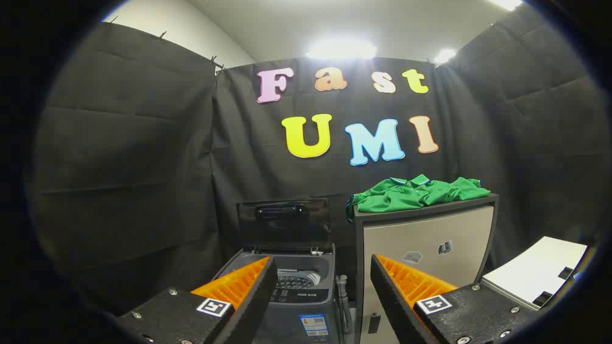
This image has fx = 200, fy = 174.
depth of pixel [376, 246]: 384 millimetres
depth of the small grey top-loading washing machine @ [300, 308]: 372 millimetres
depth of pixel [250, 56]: 2291 millimetres
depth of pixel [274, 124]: 1251 millimetres
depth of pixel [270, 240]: 701 millimetres
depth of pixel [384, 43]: 1990 millimetres
